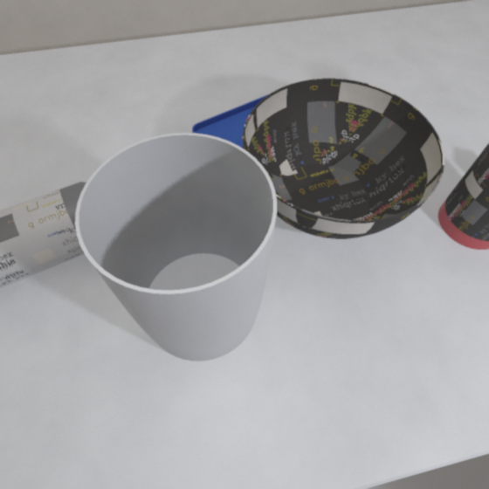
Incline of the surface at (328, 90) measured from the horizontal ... 81°
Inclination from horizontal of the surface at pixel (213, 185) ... 89°
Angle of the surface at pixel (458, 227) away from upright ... 1°
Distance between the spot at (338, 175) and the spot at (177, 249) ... 18.2 centimetres
